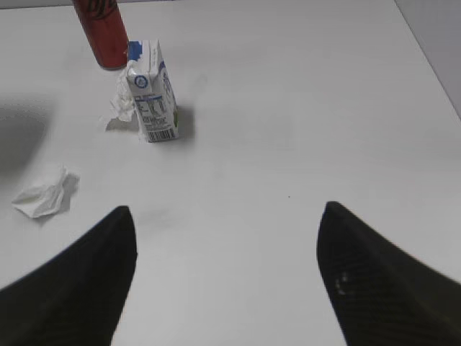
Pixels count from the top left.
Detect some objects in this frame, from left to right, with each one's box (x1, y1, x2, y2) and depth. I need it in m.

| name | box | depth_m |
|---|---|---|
| crumpled white tissue | [12, 164, 68, 218] | 0.375 |
| red soda can | [73, 0, 128, 69] | 0.477 |
| crumpled white tissue | [110, 61, 135, 122] | 0.453 |
| white milk carton | [127, 40, 179, 142] | 0.374 |

